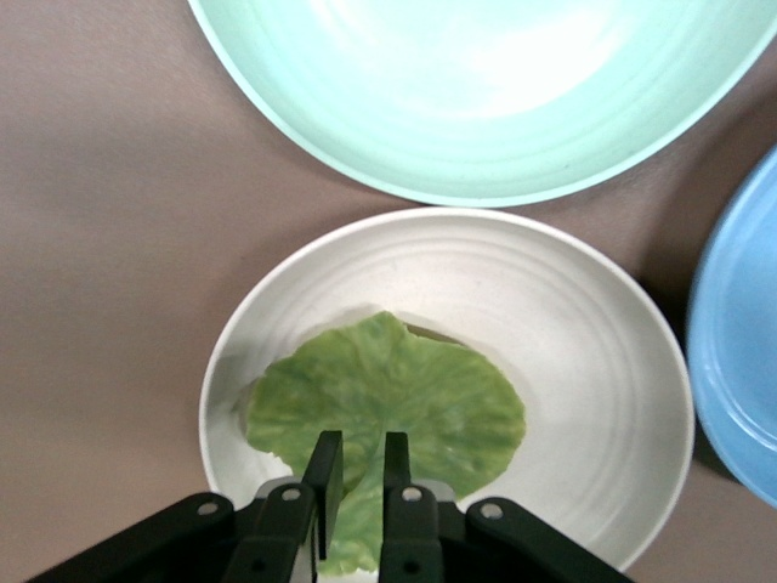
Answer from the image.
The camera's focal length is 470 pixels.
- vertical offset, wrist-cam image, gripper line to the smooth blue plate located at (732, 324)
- 1.9 inches up
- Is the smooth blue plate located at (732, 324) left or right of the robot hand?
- right
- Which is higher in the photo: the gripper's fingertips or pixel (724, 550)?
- the gripper's fingertips
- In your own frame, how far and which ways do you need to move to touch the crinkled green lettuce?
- 0.0 inches to the right; 1.0 inches up; 1.2 inches forward
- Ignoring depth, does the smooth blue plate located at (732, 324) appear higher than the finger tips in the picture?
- yes
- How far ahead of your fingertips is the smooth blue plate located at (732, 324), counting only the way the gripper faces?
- around 1.1 inches
